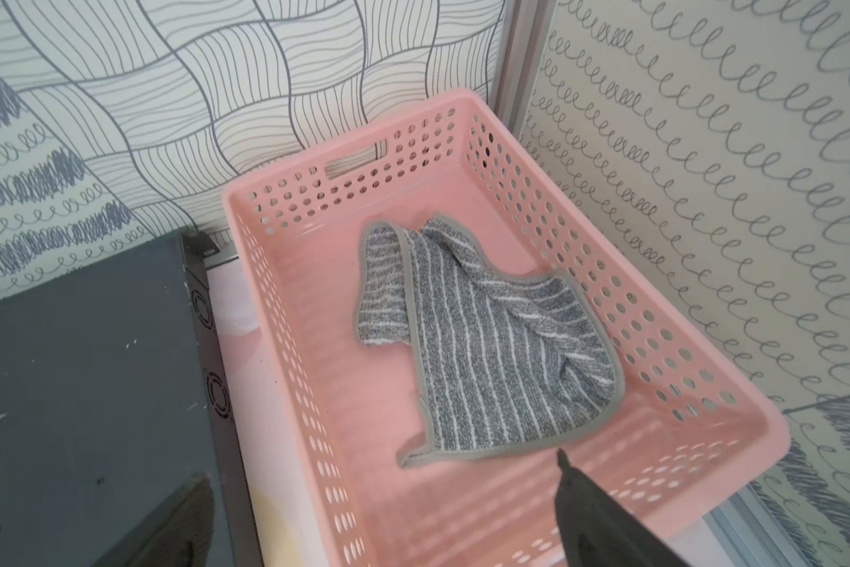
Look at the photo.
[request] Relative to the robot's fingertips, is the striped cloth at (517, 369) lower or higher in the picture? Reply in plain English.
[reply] The striped cloth at (517, 369) is higher in the picture.
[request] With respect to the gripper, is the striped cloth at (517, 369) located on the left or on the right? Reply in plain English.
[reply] The striped cloth at (517, 369) lies to the gripper's right.
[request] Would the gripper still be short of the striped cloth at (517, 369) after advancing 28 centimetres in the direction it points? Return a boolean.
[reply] False
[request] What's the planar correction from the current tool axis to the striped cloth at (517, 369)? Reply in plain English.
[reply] In the tool frame, pointing the fingers straight at the striped cloth at (517, 369) calls for a shift of 11.0 centimetres to the right and 10.1 centimetres down.
